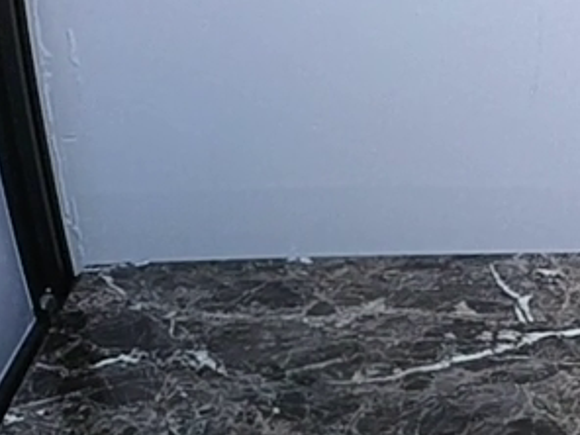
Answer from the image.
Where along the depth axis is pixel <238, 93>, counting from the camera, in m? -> 0.450 meters, roughly.
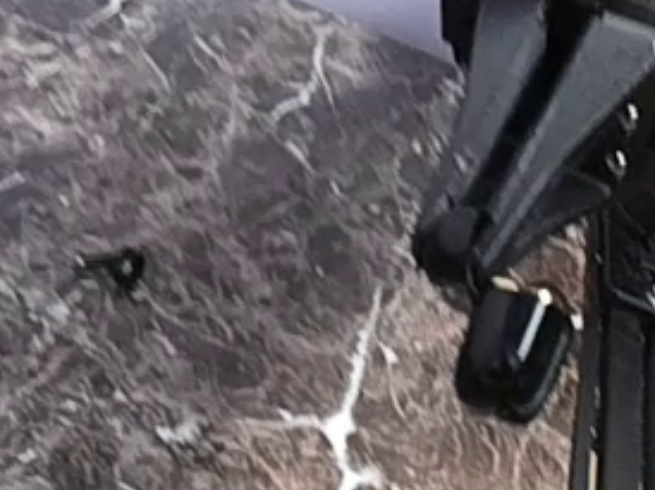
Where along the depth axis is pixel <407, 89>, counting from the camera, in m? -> 0.615 meters, roughly.
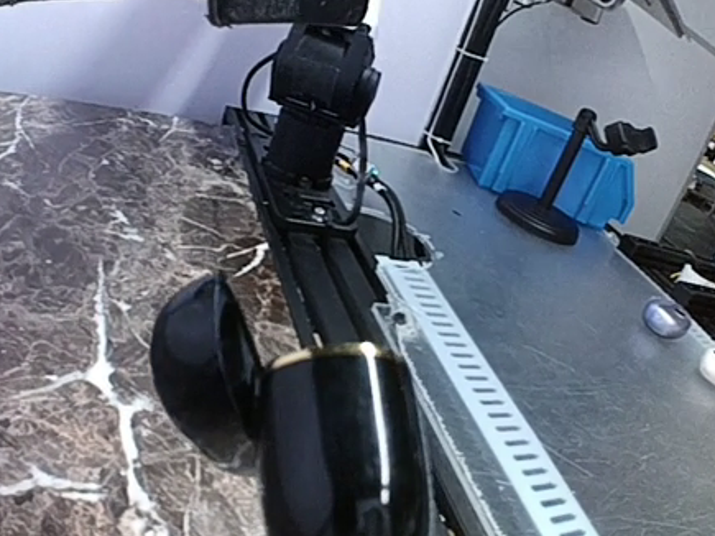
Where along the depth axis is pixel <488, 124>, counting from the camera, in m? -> 0.726 meters, roughly.
